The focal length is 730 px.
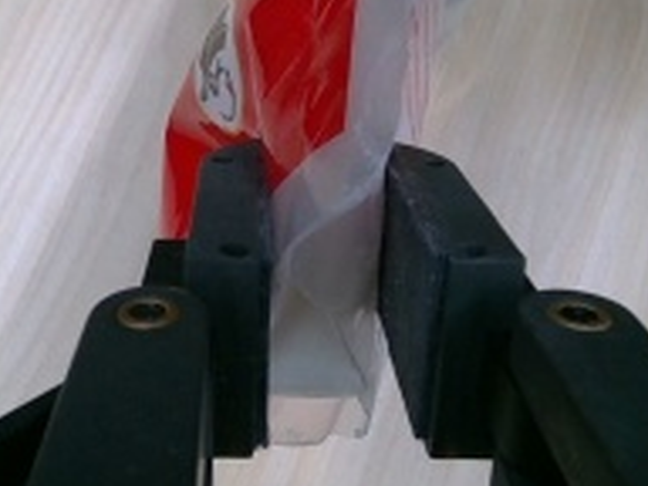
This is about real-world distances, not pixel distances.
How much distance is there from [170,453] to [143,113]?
0.299 m

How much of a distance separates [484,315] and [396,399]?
0.240 m

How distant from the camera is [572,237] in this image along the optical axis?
34.6 cm

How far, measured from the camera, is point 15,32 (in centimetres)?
34.1

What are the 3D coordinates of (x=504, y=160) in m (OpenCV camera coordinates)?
(0.085, -0.040, 0.352)

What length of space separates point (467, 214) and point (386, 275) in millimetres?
18

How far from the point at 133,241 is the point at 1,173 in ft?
0.228

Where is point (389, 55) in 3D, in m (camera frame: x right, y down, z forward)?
(0.010, -0.028, 0.110)

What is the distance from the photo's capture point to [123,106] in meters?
0.338

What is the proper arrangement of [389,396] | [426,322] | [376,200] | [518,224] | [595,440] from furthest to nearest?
[518,224] > [389,396] > [376,200] > [426,322] > [595,440]

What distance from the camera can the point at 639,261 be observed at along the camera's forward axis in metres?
0.347

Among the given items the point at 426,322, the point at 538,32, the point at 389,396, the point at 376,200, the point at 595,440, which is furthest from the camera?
the point at 538,32

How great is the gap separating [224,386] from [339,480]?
0.234 meters

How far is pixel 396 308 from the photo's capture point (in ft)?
0.330

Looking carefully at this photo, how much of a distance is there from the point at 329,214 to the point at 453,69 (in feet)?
0.895

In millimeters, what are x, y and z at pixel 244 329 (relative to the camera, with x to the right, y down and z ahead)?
(-9, 10, 86)

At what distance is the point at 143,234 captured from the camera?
324 mm

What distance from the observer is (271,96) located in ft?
0.436

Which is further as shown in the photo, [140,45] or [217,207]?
[140,45]

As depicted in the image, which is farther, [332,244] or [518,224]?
[518,224]

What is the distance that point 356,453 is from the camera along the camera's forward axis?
311 mm

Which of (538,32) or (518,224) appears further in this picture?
(538,32)

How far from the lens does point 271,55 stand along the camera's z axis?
13.5cm
